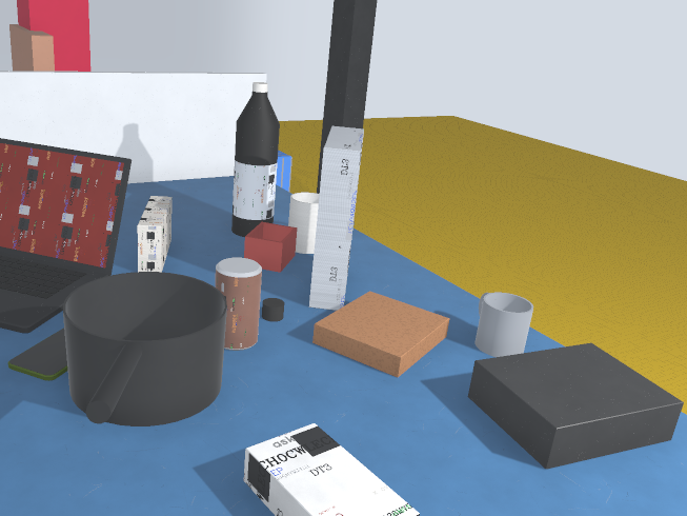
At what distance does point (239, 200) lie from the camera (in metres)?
1.41

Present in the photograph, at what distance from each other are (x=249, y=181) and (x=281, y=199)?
32.2cm

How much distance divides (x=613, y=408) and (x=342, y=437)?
327 millimetres

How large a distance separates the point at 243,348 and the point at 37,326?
1.005ft

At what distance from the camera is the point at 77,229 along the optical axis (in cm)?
117.4

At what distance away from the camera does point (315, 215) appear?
53.22 inches

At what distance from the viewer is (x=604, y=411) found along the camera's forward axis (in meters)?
0.84

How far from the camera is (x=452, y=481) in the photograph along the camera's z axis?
2.546 ft

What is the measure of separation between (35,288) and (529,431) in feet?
2.54

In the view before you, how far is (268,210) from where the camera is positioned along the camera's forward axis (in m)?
1.43

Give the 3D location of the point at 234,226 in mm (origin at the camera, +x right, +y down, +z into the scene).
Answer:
(-231, -66, 1442)

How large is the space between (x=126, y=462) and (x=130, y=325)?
25.6cm

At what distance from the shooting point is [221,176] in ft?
6.07

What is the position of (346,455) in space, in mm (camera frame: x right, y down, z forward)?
(3, 207, 727)

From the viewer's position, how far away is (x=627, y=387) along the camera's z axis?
902mm

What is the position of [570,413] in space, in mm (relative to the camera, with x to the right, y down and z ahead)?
(265, 182, 828)

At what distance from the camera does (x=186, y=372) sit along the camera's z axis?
31.49 inches
